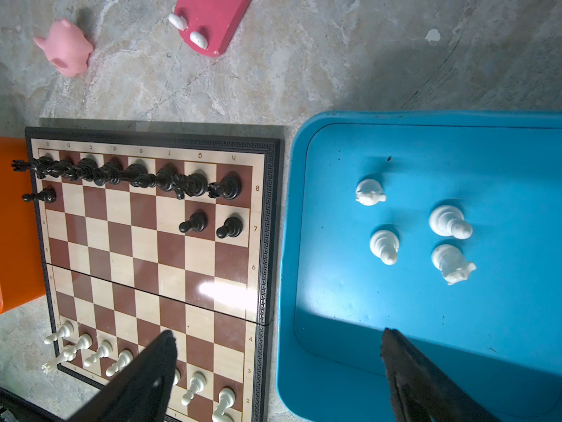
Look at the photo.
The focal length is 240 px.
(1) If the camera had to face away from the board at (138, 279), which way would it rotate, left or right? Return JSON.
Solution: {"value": "right"}
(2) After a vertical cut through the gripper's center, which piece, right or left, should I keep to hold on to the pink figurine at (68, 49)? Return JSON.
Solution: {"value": "left"}
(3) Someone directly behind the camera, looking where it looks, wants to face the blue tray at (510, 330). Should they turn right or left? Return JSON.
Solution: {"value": "right"}
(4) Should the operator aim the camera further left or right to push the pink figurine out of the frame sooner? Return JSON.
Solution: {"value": "right"}
